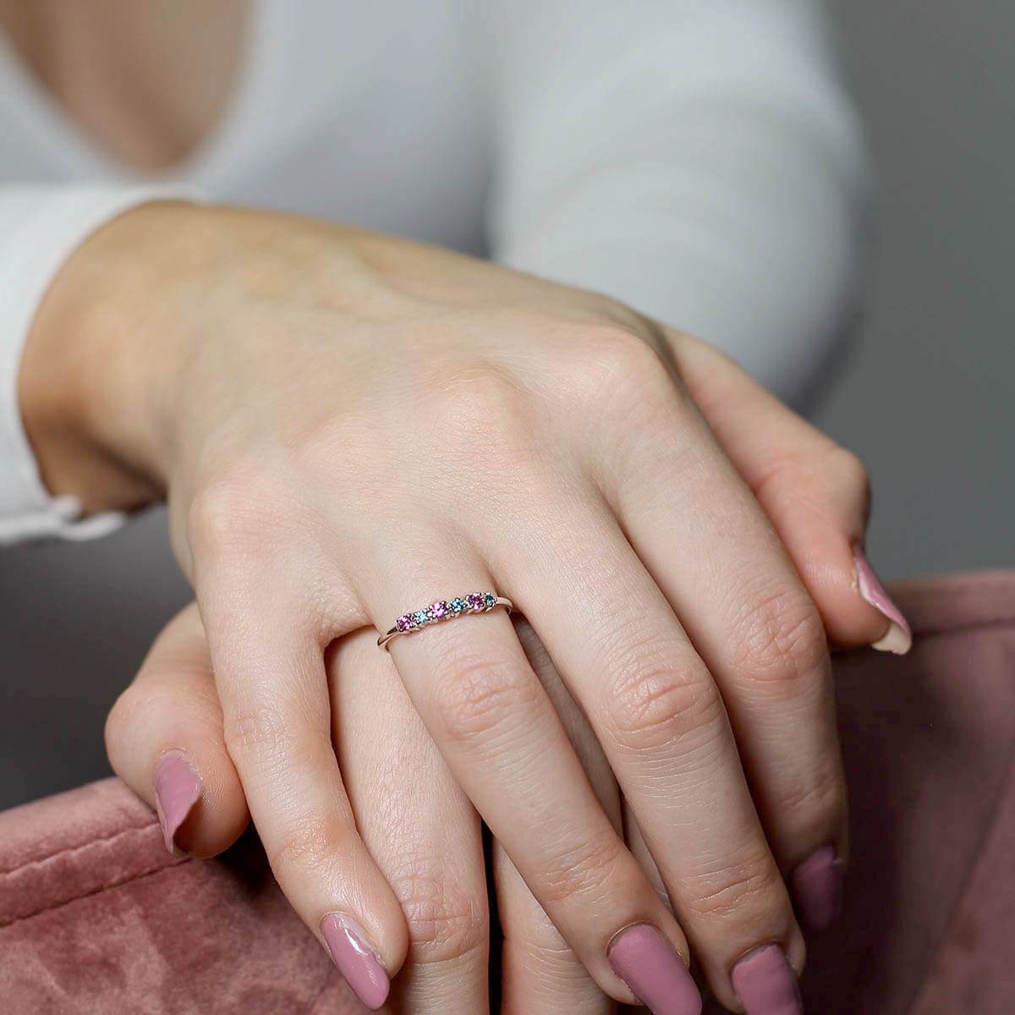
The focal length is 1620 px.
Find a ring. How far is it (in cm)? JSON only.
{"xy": [445, 613], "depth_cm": 22.4}
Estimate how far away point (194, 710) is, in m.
0.23
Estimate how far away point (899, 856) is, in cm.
26.0
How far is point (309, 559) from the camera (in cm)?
23.5
